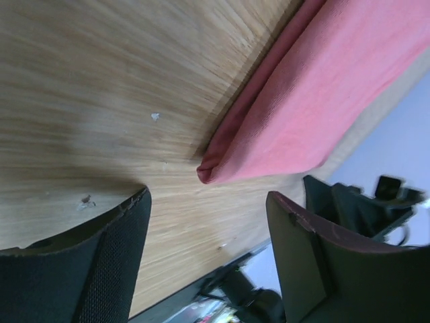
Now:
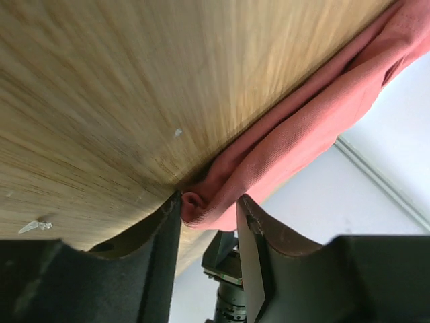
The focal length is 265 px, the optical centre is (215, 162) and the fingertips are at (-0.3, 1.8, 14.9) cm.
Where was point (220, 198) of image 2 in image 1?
[230, 153]
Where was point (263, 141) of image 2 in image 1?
[264, 89]
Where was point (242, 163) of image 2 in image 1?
[247, 116]
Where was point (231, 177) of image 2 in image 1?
[238, 132]
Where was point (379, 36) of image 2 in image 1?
out of view
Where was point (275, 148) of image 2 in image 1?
[275, 93]
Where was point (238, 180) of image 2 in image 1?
[244, 132]
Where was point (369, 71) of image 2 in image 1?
out of view
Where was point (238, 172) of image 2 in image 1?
[244, 125]
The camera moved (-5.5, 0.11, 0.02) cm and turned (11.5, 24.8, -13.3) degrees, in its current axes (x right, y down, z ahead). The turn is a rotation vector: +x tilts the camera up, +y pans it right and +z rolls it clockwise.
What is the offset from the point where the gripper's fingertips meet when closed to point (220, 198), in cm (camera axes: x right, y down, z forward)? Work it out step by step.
Match in image 1: (230, 153)
Lens distortion: small
With the camera's turn undone = (230, 153) rotated by (-11.5, -24.8, 13.3) degrees = (106, 198)
Disparity in x = 106 - 220 = -114 px
Pixels from centre = 106 - 215 = -109 px
Depth = (focal length * move right - pixels from centre * move ahead) / disparity = (265 * (-5.5) - (-109) * 0.02) / (-114) = (-1457.5 - (-2.18)) / (-114) = -1455.32 / (-114) = 12.8 cm
Right of the camera = (x - centre x) * depth / focal length = (220 - 215) * 12.8 / 265 = 0.2 cm
Down from the camera = (y - centre y) * depth / focal length = (198 - 162) * 12.8 / 265 = 1.7 cm
From the fingertips = (right, down, depth) - fingertips = (0.2, 1.7, 12.8) - (-0.3, 1.8, 14.9) = (0.5, -0.1, -2.1) cm
Would the fingertips close on that exact spot? maybe
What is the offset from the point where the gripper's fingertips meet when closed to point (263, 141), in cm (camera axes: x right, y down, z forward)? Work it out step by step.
Match in image 1: (264, 89)
Lens distortion: small
With the camera's turn undone = (264, 89) rotated by (-11.5, -24.8, 13.3) degrees = (157, 144)
Disparity in x = 157 - 263 = -106 px
Pixels from centre = 157 - 215 = -58 px
Depth = (focal length * move right - pixels from centre * move ahead) / disparity = (265 * (-5.5) - (-58) * 0.02) / (-106) = (-1457.5 - (-1.16)) / (-106) = -1456.34 / (-106) = 13.7 cm
Right of the camera = (x - centre x) * depth / focal length = (263 - 215) * 13.7 / 265 = 2.5 cm
Down from the camera = (y - centre y) * depth / focal length = (141 - 162) * 13.7 / 265 = -1.1 cm
From the fingertips = (right, down, depth) - fingertips = (2.5, -1.1, 13.7) - (-0.3, 1.8, 14.9) = (2.8, -2.9, -1.2) cm
Would the fingertips close on that exact spot? no
